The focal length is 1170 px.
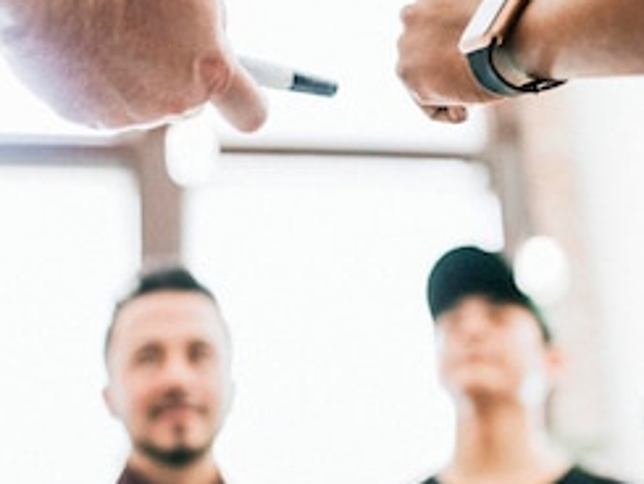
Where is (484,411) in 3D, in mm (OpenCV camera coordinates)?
(319, 333, 2271)

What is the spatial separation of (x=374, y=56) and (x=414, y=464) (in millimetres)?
1572

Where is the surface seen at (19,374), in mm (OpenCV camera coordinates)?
(-955, 420, 3664)

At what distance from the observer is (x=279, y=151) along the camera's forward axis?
4164 millimetres

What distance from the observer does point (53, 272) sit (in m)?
3.86

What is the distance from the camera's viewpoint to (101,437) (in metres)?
3.62

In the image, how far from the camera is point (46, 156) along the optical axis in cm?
403

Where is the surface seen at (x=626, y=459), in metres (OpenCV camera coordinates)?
(1.02, 0.72, 3.85)

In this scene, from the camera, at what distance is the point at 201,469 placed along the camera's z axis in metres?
2.06

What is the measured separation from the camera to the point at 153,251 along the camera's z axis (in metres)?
3.92

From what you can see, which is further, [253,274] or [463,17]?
[253,274]

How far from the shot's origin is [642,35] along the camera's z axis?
3.20 ft

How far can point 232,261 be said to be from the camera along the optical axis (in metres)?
3.97

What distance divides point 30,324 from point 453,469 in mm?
1918

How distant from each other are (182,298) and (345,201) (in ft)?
6.56

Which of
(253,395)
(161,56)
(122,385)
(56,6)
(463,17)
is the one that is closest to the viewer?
(56,6)

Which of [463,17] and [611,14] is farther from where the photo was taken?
[463,17]

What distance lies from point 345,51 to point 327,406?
1.42 metres

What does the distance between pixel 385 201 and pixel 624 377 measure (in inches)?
40.9

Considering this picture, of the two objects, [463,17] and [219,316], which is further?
[219,316]

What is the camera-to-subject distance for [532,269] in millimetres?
3569

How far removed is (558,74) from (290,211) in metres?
3.01

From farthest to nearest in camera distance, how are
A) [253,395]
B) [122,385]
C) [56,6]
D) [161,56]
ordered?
[253,395]
[122,385]
[161,56]
[56,6]
